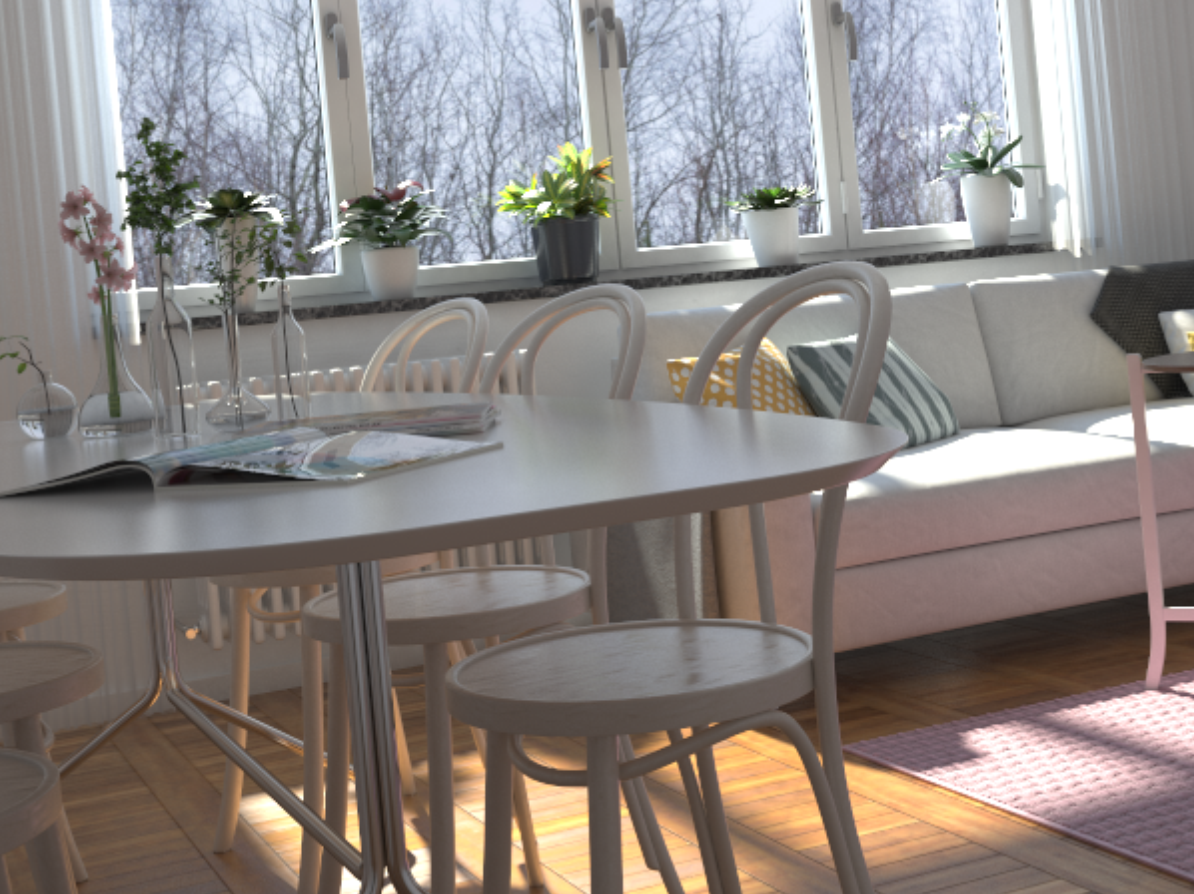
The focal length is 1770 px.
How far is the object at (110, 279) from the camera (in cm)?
245.2
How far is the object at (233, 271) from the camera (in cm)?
228.3
